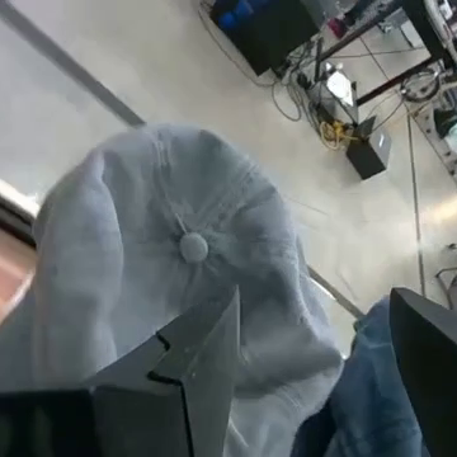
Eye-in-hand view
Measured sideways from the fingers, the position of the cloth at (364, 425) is 4.6 centimeters right.
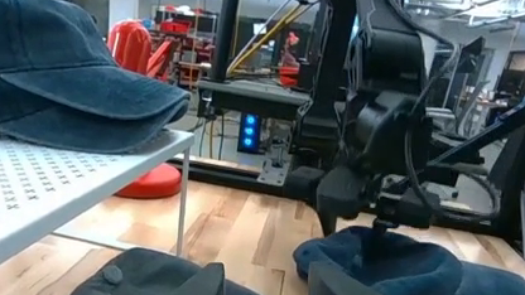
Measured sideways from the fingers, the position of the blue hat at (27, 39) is 17.5 centimeters left.
